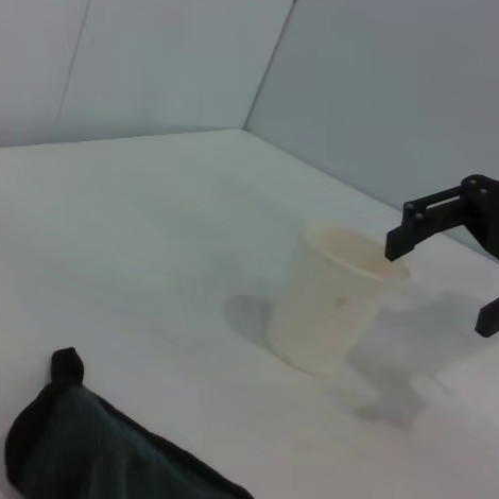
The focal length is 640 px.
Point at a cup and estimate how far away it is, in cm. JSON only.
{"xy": [330, 304], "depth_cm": 38.1}
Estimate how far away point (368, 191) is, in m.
0.854
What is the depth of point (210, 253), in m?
0.515
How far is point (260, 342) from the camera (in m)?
0.424
